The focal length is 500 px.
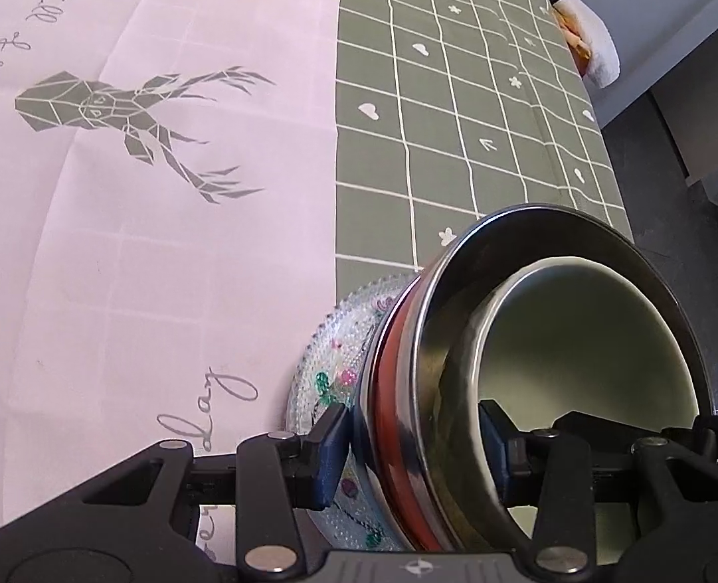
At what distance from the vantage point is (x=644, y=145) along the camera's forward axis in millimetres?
2076

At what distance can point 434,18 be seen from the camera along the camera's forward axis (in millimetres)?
414

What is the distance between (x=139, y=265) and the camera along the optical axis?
220mm

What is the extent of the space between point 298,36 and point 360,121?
90mm

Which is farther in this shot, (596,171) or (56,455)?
(596,171)

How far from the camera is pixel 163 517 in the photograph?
6.8cm

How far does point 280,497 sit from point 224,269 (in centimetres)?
17.2

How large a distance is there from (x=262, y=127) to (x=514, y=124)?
0.218 metres

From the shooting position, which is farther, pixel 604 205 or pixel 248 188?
pixel 604 205

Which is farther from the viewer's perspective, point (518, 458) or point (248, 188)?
point (248, 188)

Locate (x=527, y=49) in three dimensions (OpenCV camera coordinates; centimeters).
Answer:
(17.1, -25.7, 45.7)

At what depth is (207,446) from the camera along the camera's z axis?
7.84 inches

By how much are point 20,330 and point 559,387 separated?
8.93 inches

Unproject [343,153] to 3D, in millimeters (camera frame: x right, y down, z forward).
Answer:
(-10, -84, 296)

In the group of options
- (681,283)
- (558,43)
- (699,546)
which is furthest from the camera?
(681,283)

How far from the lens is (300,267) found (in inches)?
9.94

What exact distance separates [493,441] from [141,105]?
0.259 m

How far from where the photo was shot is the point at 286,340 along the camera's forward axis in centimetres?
23.4

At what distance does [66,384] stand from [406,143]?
250 mm

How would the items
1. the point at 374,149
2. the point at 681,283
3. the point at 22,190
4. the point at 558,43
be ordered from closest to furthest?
the point at 22,190 < the point at 374,149 < the point at 558,43 < the point at 681,283

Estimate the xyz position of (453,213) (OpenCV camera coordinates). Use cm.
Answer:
(6.0, -5.0, 31.1)

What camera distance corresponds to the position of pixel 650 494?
0.070 metres

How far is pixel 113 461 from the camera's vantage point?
181 millimetres
